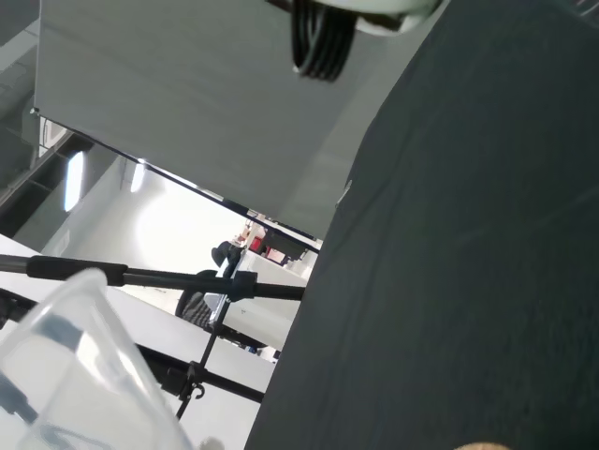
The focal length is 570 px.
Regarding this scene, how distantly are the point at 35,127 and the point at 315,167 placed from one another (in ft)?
14.124

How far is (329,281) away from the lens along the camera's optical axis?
1.921 feet

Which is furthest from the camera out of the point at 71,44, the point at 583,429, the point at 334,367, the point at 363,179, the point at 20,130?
the point at 20,130

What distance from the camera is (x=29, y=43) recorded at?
5.103 m

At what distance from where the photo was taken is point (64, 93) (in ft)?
6.215

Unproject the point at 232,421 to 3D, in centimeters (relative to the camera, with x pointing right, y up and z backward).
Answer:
(-25.1, -70.5, -207.2)

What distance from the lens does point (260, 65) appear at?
1.640 meters

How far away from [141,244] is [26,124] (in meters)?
1.632

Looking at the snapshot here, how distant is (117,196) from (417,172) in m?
6.095

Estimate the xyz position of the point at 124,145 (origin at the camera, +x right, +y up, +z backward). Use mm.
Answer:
(-631, 286, -2047)

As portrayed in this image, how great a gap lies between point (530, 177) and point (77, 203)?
245.82 inches

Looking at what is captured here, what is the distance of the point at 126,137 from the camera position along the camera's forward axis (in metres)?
2.008

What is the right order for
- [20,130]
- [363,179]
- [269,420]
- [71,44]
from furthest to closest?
[20,130] → [71,44] → [363,179] → [269,420]

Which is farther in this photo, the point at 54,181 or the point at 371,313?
the point at 54,181

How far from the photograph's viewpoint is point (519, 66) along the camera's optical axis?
346 mm

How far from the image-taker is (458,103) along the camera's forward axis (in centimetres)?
44.4

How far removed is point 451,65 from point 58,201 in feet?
18.991

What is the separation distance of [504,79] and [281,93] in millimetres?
1395

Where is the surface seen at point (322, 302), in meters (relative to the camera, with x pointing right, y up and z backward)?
(0.020, -0.077, -0.571)

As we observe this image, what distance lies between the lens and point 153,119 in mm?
1905

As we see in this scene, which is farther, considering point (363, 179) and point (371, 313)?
point (363, 179)

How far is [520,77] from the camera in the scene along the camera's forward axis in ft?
1.100

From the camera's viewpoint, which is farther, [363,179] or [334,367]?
[363,179]
